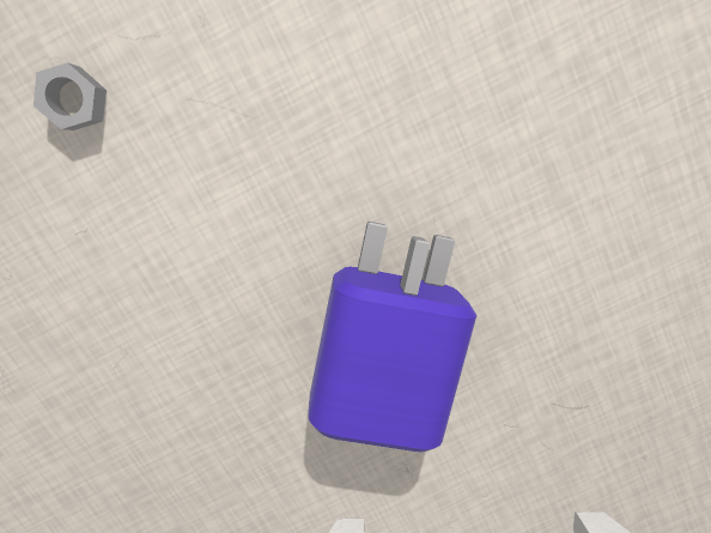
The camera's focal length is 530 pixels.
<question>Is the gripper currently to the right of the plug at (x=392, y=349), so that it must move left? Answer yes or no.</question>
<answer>Yes</answer>
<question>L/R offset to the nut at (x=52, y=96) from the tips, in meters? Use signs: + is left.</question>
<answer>0.109</answer>
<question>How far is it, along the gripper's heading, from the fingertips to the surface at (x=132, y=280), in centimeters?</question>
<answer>8.7</answer>
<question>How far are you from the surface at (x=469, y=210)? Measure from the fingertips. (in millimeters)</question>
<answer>105</answer>
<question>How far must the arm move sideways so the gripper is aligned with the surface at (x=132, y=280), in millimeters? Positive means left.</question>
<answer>94</answer>
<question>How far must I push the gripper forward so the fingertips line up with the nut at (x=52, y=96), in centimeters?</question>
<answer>8.1</answer>
